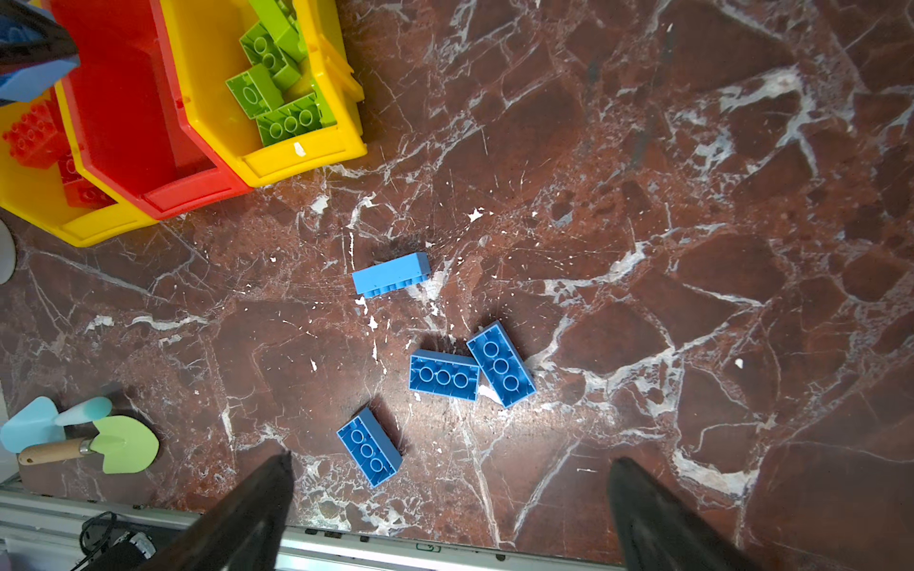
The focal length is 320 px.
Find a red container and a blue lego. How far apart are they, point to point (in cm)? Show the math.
Red container: pixel (138, 149), depth ≈ 32.0 cm
Blue lego: pixel (363, 437), depth ≈ 31.6 cm
Gap across the image ≈ 34.8 cm
Depth gap = 32.0 - 31.6 = 0.4 cm
Total distance = √(gap across the image² + depth gap²) = √(34.8² + 0.4²) = 34.8 cm
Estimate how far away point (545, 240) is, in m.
0.281
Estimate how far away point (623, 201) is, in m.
0.264
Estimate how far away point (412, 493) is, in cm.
33.6
